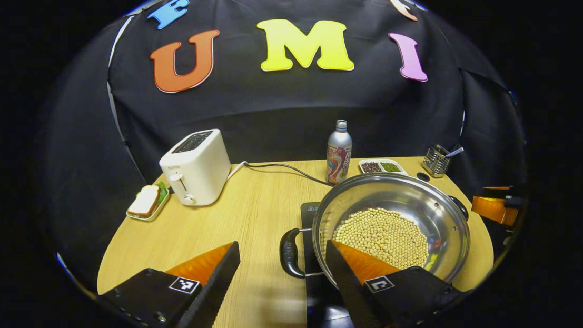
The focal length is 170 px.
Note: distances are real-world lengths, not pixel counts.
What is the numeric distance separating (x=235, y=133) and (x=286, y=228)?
449 mm

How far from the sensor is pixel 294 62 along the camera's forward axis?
487 mm

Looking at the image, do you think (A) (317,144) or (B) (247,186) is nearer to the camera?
(B) (247,186)

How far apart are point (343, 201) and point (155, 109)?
764mm

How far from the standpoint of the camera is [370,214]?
0.265 m

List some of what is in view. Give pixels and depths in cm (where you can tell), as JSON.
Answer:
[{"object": "shiny round steel pot", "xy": [418, 198], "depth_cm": 25.1}, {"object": "flat black induction cooktop", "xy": [325, 309]}]

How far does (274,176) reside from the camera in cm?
49.4

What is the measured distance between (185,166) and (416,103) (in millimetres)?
861

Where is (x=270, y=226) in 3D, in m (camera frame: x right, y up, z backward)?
(-0.044, -0.149, -0.329)

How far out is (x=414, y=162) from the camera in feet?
1.616

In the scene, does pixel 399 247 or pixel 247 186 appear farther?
pixel 247 186

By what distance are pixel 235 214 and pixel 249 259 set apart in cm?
13.9

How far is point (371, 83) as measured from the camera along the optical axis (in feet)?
1.767

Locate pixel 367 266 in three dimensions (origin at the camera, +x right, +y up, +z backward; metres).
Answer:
(0.053, -0.078, -0.087)

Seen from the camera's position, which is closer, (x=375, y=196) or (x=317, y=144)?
(x=375, y=196)

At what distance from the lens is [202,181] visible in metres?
0.355

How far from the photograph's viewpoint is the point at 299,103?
0.567m

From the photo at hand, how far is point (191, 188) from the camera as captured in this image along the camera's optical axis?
1.141ft
